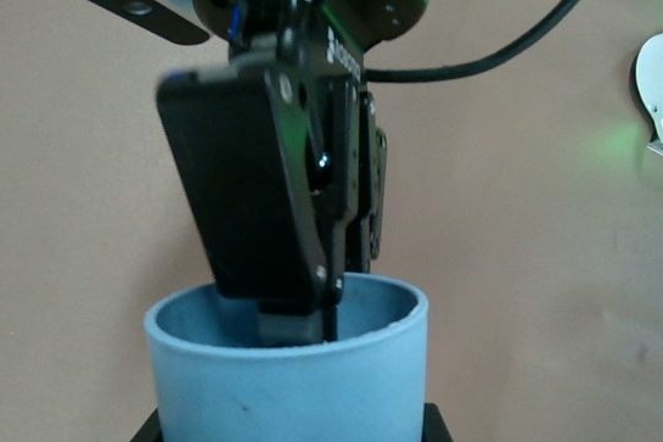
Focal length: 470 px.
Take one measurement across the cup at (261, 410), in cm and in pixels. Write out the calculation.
Physical size ≈ 6.1 cm
Edges: (158, 410), (422, 410)
Size in pixels = 422 - 158 = 264 px
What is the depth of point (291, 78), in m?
0.111
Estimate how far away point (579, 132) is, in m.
0.605
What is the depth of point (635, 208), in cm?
61.7
